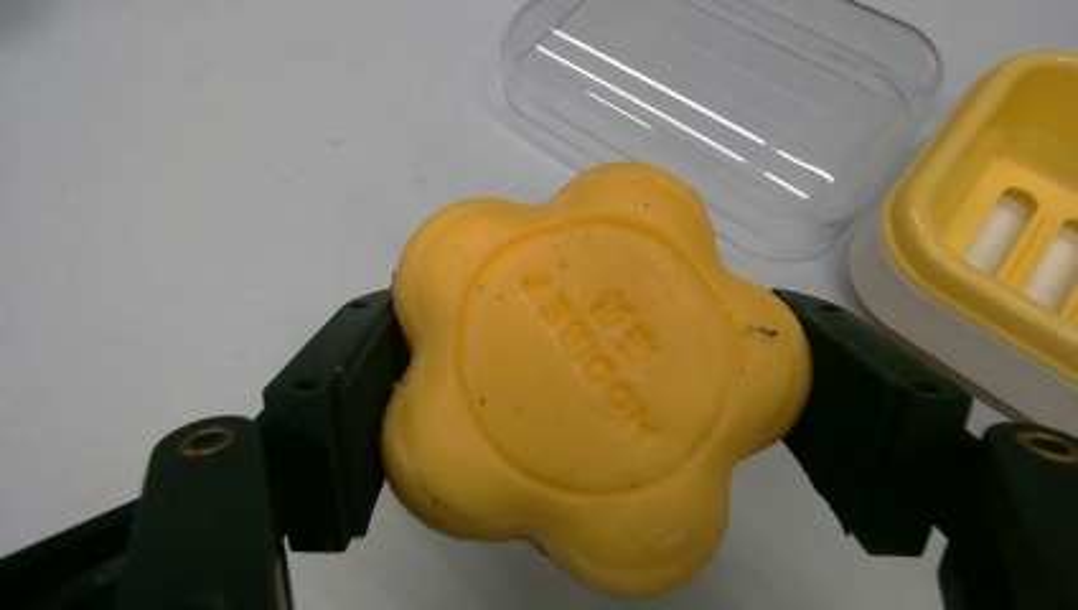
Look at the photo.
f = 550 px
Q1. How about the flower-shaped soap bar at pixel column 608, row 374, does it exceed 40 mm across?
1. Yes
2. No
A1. 1. Yes

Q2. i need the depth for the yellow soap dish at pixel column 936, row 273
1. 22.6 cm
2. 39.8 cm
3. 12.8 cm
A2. 3. 12.8 cm

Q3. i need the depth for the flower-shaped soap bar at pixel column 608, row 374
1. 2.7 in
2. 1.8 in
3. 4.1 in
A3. 1. 2.7 in

